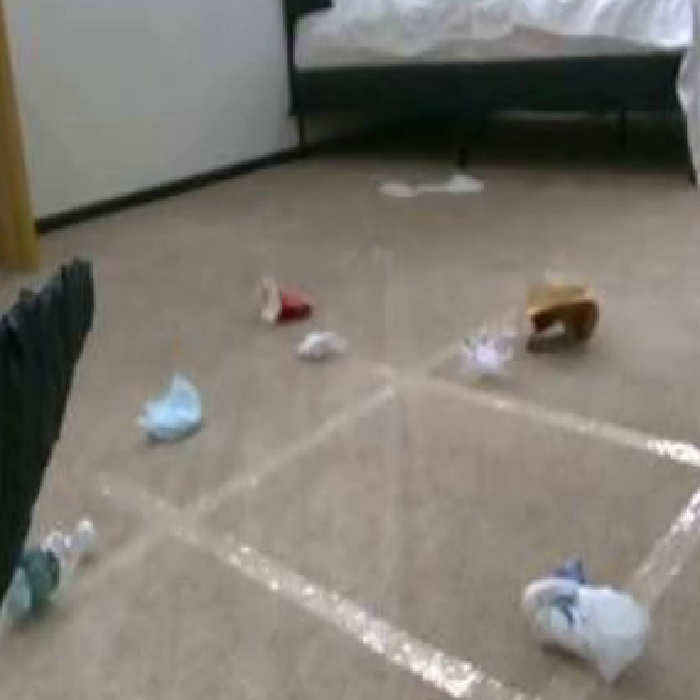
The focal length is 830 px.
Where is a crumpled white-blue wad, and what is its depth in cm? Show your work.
Pixel: (584, 619)
Edge pixels: (531, 582), (642, 652)
Span in pixels = sqrt((642 - 531)^2 + (652 - 582)^2) = 131 px
Physical span: about 13.1 cm
Distance = focal length * physical span / span in pixels = 830 * 13.1 / 131 = 83.0 cm
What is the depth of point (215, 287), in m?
2.27
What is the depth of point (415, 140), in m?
4.18
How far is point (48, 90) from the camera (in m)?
3.07
